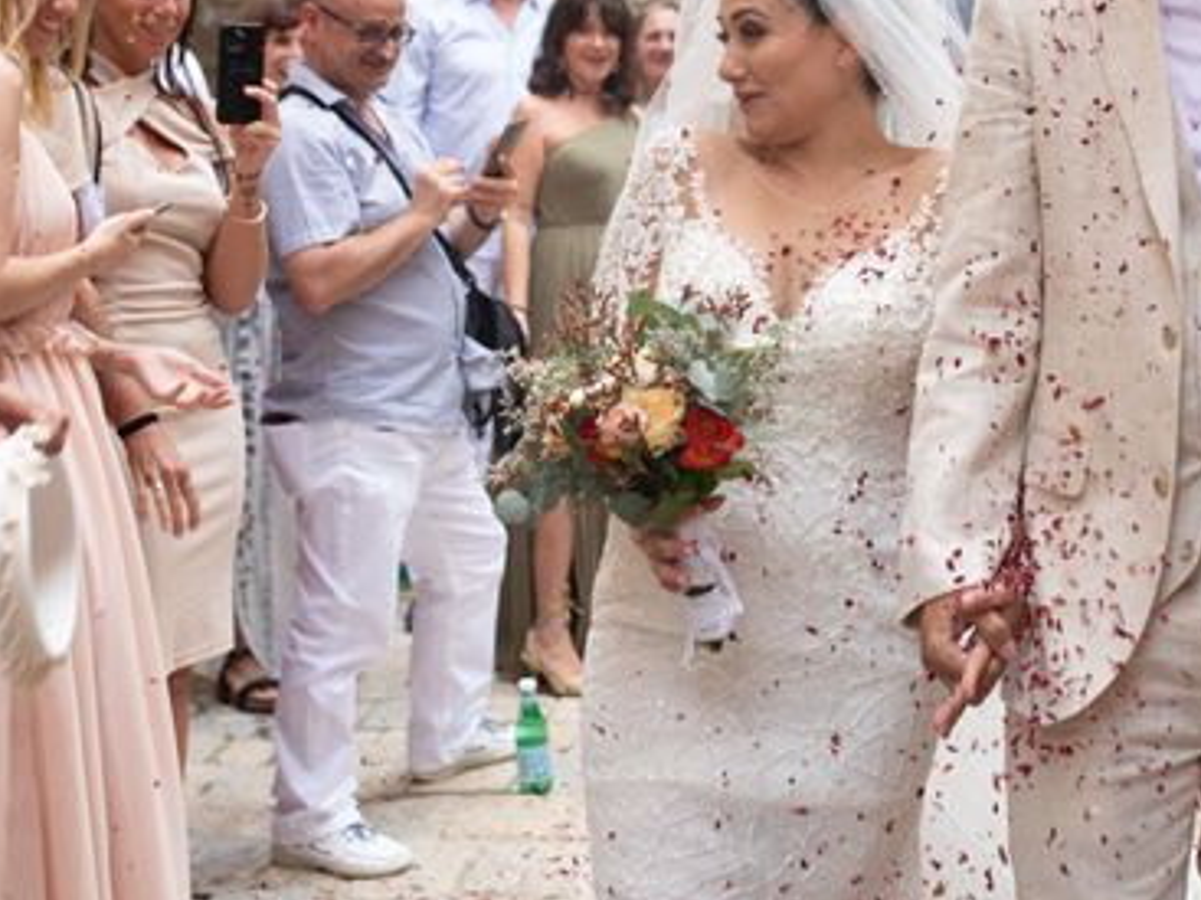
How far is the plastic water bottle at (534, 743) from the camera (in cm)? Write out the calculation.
Opposite edges: (530, 677), (537, 795)
Physical span ≈ 32.3 cm
Span in the image = √((537 - 530)² + (795 - 677)²) = 118 px
Focal length ≈ 2650 px
Distance from the camera = focal length · physical span / span in the image = 2650 · 32.3 / 118 = 725.4 cm
